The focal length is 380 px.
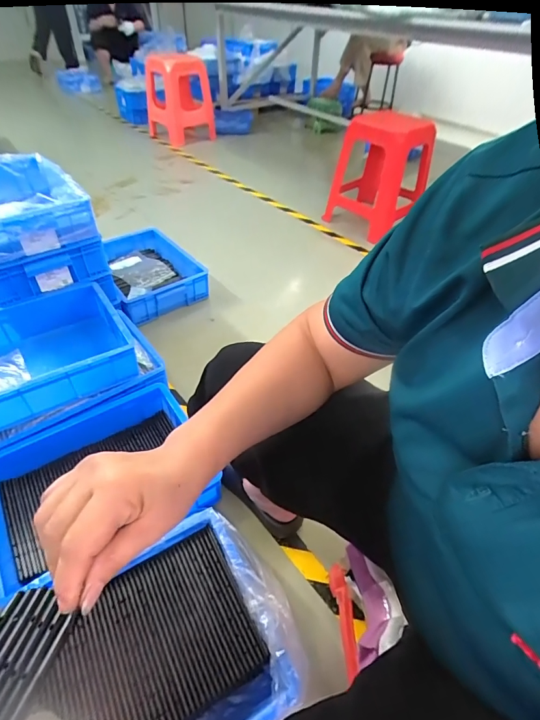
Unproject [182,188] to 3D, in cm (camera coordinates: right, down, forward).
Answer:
(-56.5, -110.6, 243.1)

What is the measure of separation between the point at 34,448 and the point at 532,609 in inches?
35.76

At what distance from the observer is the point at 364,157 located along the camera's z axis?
237.9 cm

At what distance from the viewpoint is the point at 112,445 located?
0.927 metres

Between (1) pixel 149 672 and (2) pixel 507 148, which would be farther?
(1) pixel 149 672

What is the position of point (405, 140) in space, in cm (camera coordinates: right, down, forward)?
(51.4, -82.9, 142.8)

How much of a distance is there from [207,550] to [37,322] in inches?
30.16

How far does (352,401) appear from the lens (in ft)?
1.512

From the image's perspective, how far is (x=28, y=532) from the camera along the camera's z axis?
746mm

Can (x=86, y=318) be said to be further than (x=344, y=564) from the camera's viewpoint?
Yes

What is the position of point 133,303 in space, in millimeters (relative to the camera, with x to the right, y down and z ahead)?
(-451, -187, 1240)

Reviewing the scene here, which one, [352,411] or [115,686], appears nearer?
[352,411]

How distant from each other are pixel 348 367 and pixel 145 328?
1005mm

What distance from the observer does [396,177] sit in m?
1.534

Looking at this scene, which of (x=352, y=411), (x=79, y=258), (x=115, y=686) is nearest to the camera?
(x=352, y=411)

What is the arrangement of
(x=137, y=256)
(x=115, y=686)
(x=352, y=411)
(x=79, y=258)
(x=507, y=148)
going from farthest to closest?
(x=137, y=256) > (x=79, y=258) > (x=115, y=686) > (x=352, y=411) > (x=507, y=148)

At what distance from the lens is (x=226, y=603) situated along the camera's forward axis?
0.624 meters

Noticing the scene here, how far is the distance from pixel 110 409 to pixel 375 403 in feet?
2.142

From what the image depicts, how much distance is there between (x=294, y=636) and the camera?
0.572 meters

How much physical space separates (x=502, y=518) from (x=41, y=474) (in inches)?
36.85

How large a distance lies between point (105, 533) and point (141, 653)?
478mm

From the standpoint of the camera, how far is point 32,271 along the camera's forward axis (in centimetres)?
98.8

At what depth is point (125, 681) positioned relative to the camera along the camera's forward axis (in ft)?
1.778
